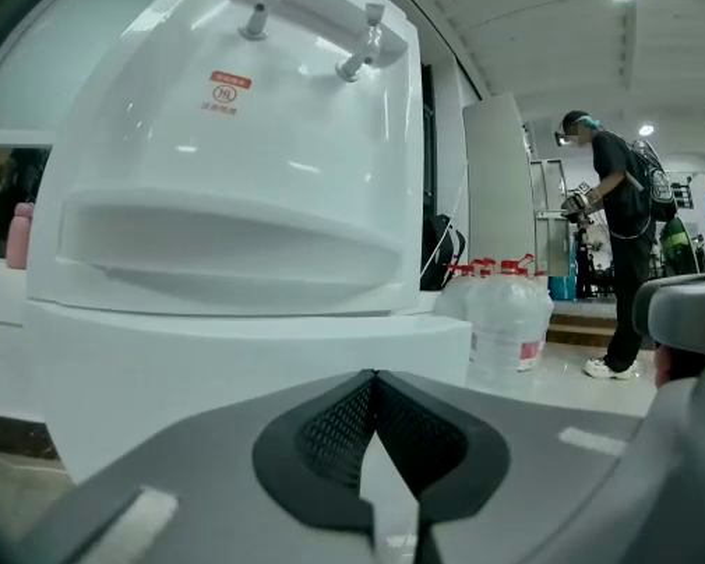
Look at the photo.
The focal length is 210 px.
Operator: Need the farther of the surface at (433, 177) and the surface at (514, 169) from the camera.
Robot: surface at (433, 177)
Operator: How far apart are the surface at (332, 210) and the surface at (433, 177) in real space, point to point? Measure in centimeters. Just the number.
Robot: 151.1
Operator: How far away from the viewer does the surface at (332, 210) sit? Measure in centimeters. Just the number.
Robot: 17.5
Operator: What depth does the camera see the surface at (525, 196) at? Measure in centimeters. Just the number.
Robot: 95.3
